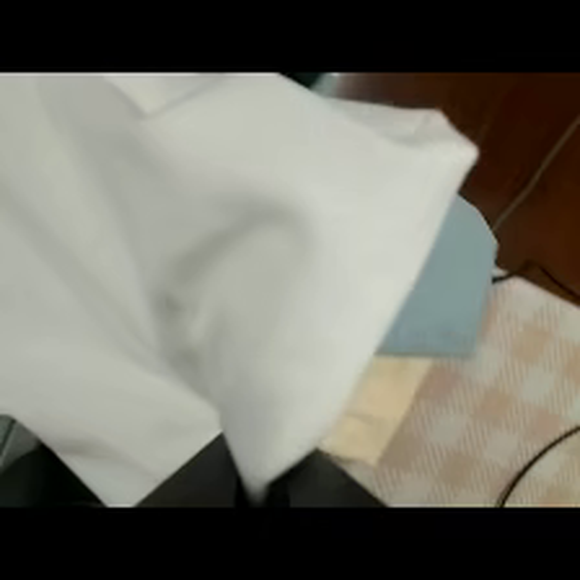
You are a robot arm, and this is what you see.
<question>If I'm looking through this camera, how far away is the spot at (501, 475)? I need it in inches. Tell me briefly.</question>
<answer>Relative to the camera, the spot at (501, 475) sits at a depth of 20.3 in.</answer>
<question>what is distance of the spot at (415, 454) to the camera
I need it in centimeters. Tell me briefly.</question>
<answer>The distance from the camera to the spot at (415, 454) is 48.2 cm.</answer>
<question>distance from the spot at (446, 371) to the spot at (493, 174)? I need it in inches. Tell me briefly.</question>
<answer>Straight-line distance, the spot at (446, 371) to the spot at (493, 174): 7.3 in.</answer>
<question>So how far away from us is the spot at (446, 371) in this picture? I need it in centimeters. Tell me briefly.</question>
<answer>Along the camera's viewing axis, the spot at (446, 371) is 47.2 cm out.</answer>
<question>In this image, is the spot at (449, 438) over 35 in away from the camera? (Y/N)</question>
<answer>N.</answer>
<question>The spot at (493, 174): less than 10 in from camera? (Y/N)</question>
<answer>N.</answer>
